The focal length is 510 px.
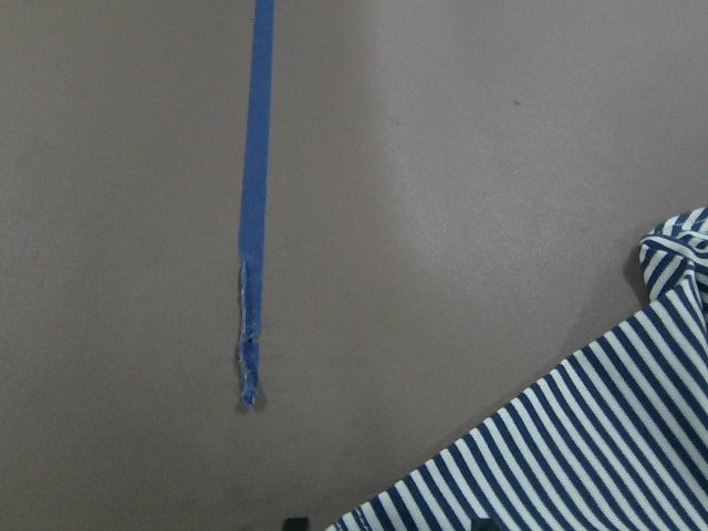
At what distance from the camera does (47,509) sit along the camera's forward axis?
158mm

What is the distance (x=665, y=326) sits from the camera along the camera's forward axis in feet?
0.60

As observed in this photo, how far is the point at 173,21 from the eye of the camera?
25.7cm

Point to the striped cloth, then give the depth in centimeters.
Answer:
[586, 443], 17.6 centimeters

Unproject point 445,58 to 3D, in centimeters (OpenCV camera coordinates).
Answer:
(4.5, -10.5, 25.6)

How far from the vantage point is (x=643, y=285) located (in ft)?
0.68

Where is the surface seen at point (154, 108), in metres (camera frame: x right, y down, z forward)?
(-0.090, -0.072, 0.231)

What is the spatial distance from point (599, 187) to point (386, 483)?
15.5cm

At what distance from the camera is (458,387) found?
183 mm

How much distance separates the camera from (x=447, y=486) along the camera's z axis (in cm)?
16.5

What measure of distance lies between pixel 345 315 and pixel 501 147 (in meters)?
0.11

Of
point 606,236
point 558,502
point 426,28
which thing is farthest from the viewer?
point 426,28

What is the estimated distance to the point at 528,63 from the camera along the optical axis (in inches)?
10.16

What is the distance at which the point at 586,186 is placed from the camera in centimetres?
22.6

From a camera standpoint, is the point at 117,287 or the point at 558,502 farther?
the point at 117,287

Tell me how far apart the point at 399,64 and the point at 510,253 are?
0.11 meters

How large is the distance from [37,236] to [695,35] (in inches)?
13.24

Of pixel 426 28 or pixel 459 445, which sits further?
pixel 426 28
